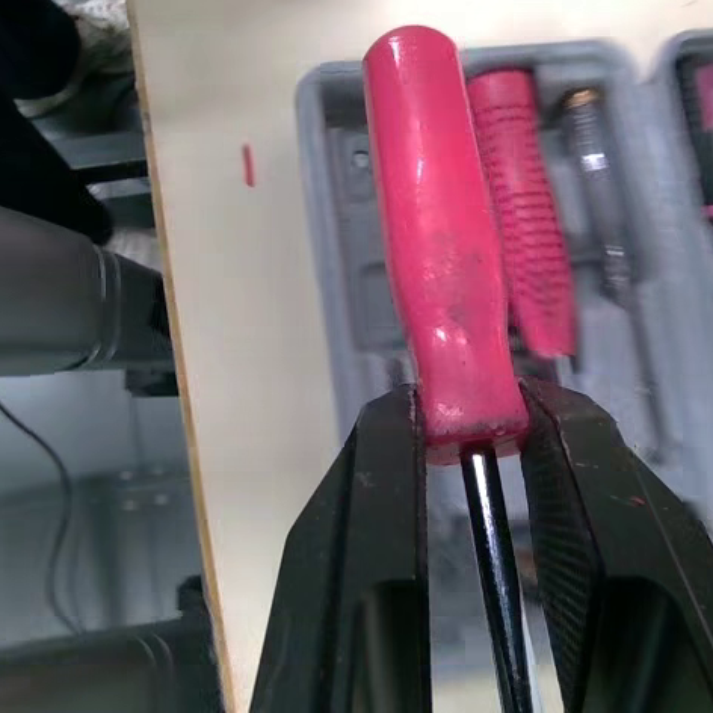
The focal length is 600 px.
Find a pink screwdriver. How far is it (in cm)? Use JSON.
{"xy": [440, 215], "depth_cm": 10.0}
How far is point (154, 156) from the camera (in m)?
0.211
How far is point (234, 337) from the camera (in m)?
0.200
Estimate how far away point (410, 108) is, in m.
0.106
